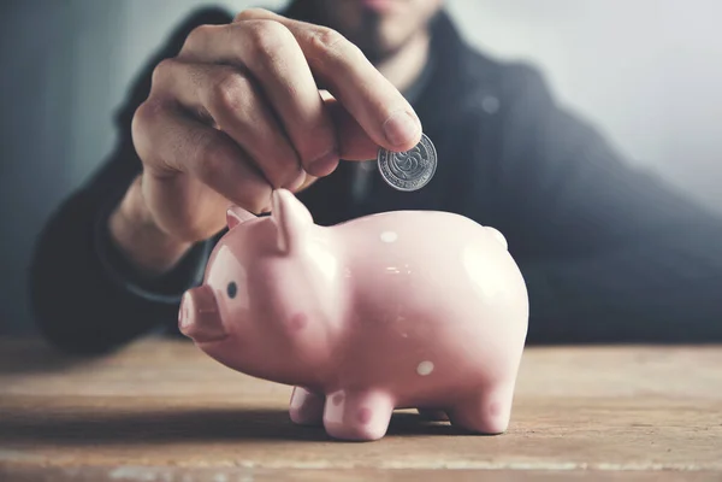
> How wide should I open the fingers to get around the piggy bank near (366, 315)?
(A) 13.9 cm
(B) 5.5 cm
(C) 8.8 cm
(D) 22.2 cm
C
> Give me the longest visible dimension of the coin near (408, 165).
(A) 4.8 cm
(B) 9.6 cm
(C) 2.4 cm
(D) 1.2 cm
C
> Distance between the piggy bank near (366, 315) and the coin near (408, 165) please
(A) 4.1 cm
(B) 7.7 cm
B
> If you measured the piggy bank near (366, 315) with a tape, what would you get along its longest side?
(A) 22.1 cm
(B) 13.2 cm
B
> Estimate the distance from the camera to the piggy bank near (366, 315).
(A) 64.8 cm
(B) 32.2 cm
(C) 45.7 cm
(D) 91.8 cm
C
